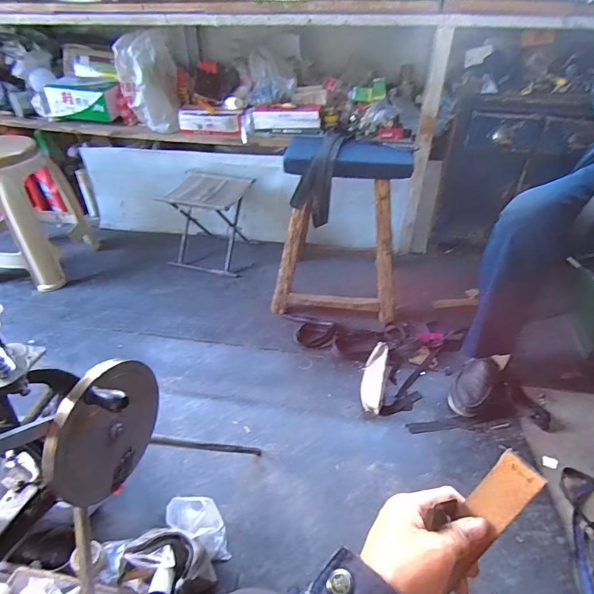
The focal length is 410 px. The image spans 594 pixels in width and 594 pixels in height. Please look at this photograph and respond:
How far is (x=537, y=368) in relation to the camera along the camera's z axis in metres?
1.234

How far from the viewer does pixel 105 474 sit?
488 mm

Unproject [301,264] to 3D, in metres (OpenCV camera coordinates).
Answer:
(0.015, -0.113, 1.414)

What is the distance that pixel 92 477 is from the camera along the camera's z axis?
1.547 ft

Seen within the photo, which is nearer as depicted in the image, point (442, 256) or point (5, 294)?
point (5, 294)

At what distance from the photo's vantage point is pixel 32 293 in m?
1.323

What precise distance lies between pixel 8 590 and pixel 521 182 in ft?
5.145

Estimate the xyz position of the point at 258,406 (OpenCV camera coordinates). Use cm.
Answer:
(-9.6, 27.1, 102.2)

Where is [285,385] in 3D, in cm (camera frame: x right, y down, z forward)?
(-3.1, 23.2, 107.1)

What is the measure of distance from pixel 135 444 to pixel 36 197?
4.653 ft

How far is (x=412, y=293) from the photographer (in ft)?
5.114

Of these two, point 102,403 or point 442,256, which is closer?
point 102,403

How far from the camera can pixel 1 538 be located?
0.400 metres

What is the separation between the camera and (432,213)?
4.737 ft

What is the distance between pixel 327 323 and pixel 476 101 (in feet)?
2.550

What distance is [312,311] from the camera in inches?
49.94

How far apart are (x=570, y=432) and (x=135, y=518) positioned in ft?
3.311

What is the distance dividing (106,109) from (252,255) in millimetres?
672

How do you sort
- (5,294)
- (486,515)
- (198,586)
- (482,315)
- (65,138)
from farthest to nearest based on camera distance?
(65,138)
(5,294)
(482,315)
(198,586)
(486,515)

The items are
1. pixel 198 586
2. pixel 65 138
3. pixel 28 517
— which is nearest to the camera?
pixel 28 517

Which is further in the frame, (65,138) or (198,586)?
(65,138)

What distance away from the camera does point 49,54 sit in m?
1.355

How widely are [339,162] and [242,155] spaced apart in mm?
475
